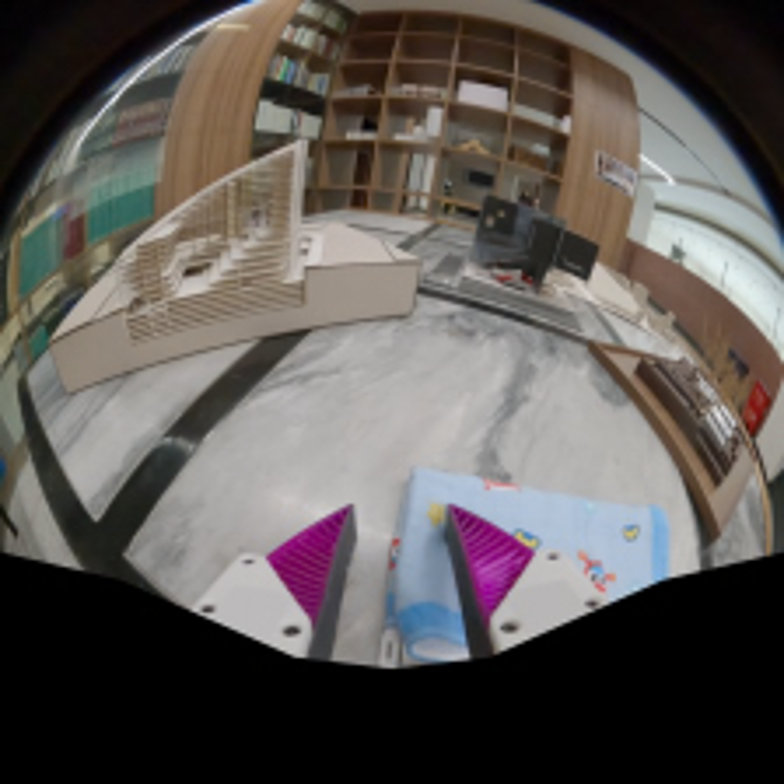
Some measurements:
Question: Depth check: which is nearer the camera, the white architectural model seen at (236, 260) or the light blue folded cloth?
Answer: The light blue folded cloth.

